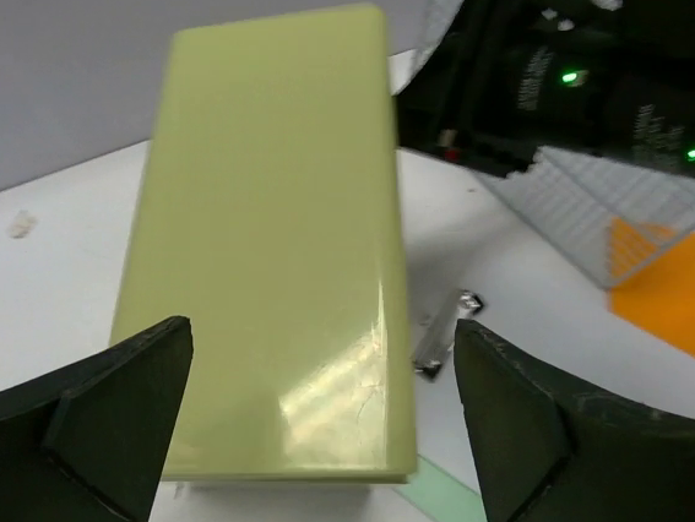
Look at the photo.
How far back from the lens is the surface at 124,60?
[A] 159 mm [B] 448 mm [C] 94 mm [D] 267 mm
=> [B]
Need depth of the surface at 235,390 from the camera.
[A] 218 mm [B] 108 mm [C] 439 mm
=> [A]
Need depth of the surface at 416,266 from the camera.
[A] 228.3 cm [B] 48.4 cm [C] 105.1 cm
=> [B]
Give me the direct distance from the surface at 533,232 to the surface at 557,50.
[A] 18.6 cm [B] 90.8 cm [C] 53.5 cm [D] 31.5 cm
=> [D]
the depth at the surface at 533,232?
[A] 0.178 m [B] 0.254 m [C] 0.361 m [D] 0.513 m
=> [D]
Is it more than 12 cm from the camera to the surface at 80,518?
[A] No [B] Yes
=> [A]
